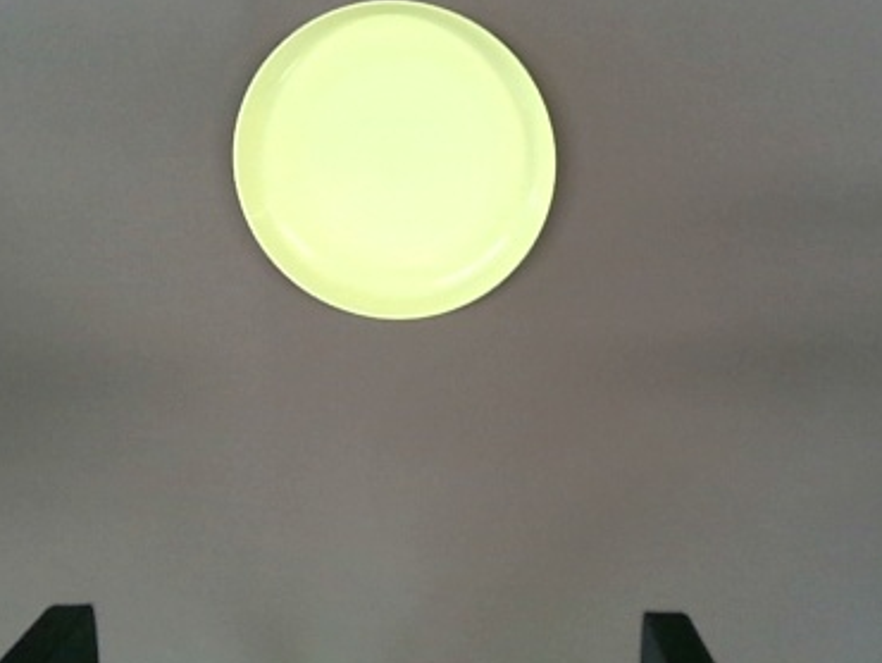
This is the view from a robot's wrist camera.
The real width of the yellow plate is roughly 185 mm.
